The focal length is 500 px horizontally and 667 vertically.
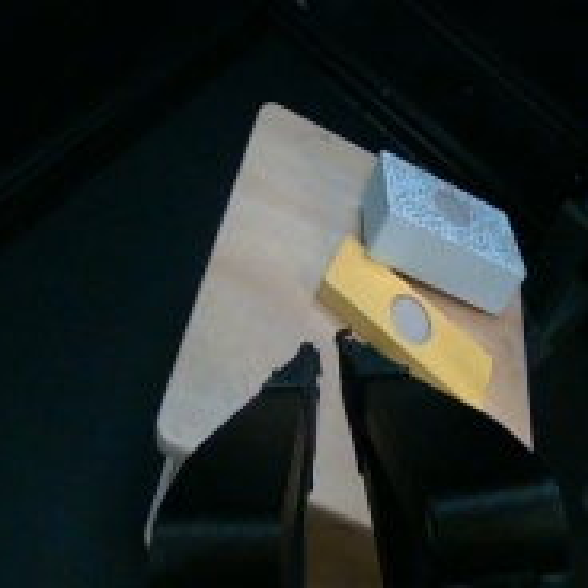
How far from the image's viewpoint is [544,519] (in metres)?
0.070

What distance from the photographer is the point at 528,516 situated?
0.070 metres

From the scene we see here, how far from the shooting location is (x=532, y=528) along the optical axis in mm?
70

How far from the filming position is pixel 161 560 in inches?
2.80

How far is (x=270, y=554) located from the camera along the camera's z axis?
70 millimetres

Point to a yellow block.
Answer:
(413, 337)

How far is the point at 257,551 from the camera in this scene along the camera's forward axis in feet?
0.232

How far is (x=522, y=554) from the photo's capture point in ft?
0.228

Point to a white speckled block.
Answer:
[448,228]
